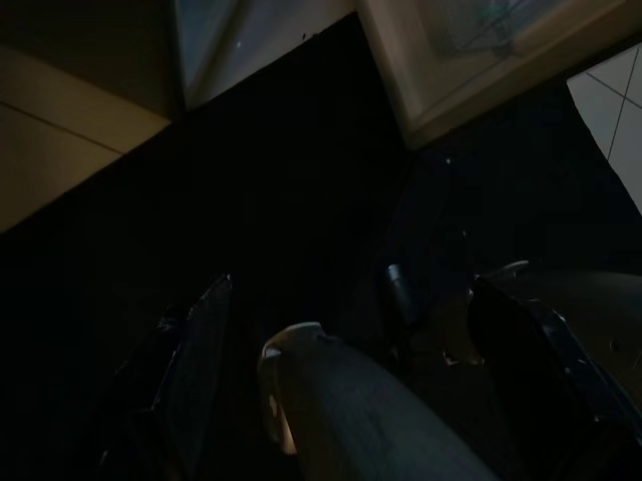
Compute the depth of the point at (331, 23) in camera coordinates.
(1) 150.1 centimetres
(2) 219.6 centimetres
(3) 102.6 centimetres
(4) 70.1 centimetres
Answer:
4
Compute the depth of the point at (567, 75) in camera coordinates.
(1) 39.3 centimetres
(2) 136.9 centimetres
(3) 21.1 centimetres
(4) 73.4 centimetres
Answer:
1
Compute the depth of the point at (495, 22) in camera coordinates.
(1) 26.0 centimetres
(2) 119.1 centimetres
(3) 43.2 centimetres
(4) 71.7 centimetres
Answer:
3
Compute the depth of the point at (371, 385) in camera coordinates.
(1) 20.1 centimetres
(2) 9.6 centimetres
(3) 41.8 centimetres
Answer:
1
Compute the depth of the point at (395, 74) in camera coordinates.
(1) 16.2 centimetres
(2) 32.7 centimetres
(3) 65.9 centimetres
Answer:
3
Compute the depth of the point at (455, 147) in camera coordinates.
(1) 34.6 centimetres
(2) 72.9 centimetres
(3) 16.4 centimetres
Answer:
2
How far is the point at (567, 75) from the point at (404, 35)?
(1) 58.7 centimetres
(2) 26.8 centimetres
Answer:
2
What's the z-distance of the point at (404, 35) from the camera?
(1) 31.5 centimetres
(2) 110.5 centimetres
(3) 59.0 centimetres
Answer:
3
